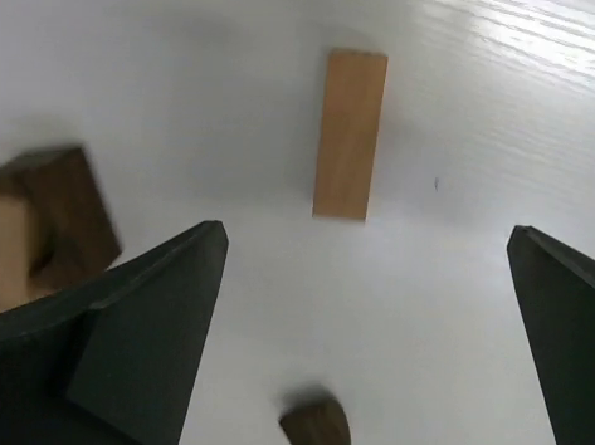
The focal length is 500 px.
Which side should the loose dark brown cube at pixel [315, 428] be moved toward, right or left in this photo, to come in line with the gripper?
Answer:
right
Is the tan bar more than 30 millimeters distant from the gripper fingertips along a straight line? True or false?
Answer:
true
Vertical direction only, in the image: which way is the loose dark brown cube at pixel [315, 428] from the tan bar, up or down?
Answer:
down
